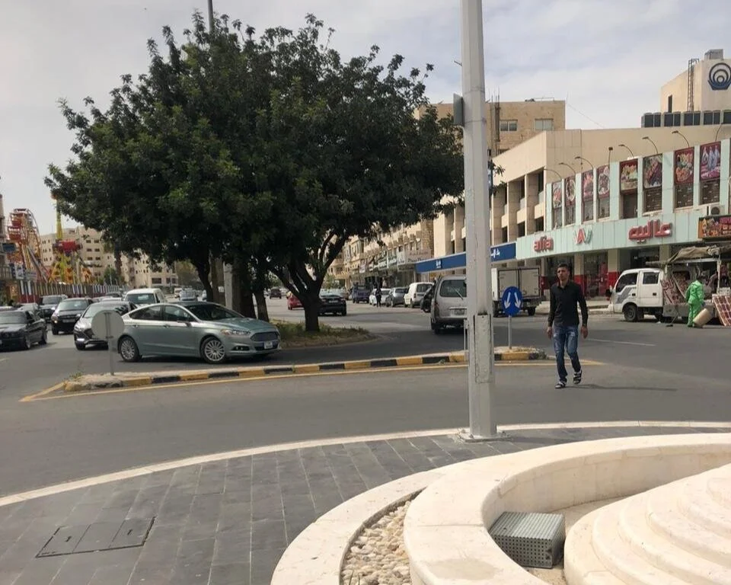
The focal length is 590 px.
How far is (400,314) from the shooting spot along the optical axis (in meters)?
35.4

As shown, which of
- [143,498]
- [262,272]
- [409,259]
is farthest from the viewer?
[409,259]

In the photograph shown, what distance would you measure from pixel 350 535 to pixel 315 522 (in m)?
0.34

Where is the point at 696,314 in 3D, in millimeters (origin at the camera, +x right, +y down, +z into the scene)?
(11012, 748, 19797)

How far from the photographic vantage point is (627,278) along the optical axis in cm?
2428

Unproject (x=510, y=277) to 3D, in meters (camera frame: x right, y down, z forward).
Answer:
(7.64, -0.78, 31.33)

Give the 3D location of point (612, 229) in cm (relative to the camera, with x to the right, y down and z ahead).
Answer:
(1409, -358, 3391)

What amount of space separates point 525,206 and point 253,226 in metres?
36.0

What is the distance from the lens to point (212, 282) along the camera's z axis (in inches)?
897

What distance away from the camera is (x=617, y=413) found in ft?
25.0

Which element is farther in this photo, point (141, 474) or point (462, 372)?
point (462, 372)

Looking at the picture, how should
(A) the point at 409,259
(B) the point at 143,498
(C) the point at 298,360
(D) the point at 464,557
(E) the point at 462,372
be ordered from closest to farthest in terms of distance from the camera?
(D) the point at 464,557
(B) the point at 143,498
(E) the point at 462,372
(C) the point at 298,360
(A) the point at 409,259

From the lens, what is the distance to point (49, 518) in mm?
4551

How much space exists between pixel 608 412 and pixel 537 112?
64749mm

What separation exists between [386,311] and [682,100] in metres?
38.8

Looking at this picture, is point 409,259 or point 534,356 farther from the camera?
point 409,259

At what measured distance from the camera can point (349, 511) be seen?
4039 mm

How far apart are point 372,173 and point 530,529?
1405 cm

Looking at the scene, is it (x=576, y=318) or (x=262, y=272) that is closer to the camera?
(x=576, y=318)

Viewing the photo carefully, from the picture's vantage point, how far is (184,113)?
1599 centimetres

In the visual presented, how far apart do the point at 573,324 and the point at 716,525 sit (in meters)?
6.83

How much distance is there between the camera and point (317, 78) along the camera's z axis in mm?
17938

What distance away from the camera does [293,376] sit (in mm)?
11664
